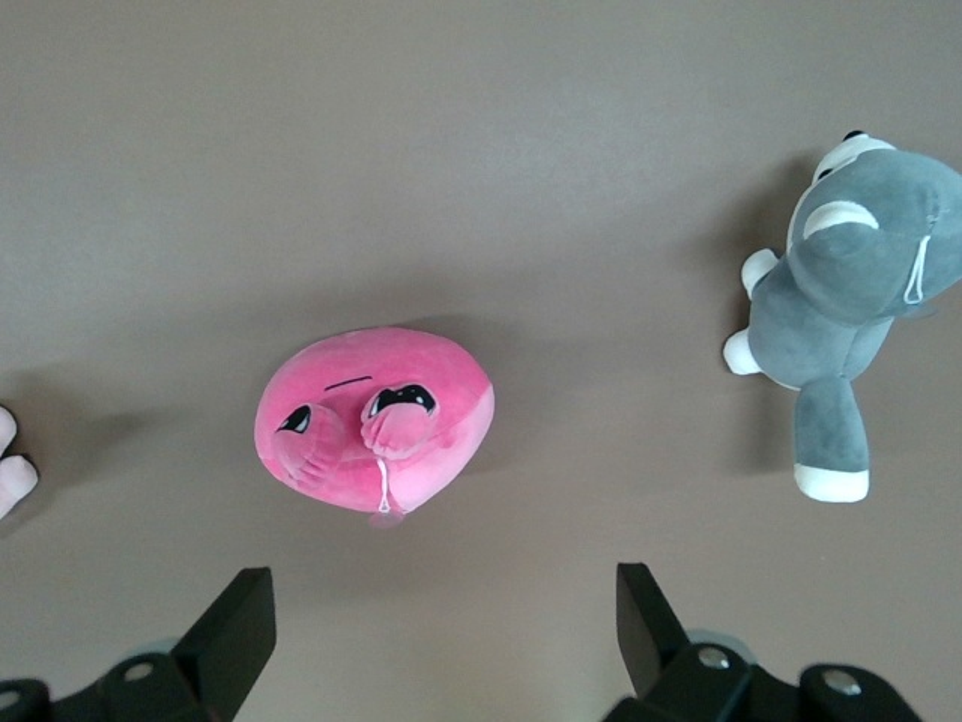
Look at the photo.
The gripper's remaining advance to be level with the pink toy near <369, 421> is 20 cm.
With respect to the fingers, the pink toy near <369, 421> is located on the left.
